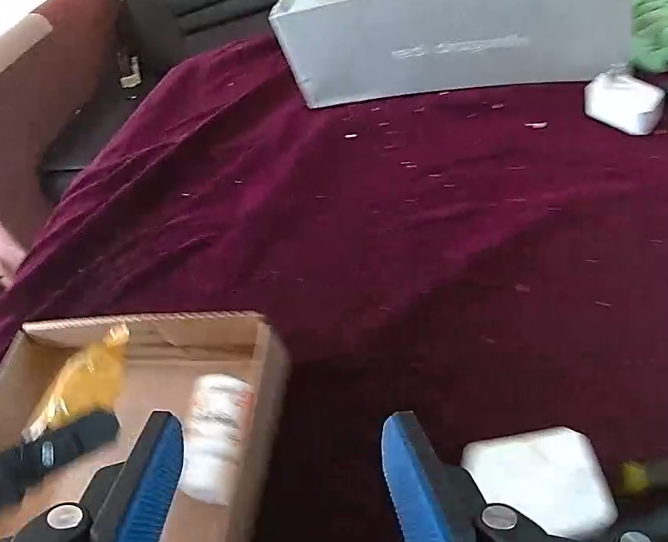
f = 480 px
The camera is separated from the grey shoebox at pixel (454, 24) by 32.7cm.
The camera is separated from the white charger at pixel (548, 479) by 15.8cm.
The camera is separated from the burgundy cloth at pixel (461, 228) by 28.2cm.
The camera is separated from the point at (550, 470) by 16.0cm.
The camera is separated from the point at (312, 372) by 25.0cm.
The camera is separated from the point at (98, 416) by 17.2cm.
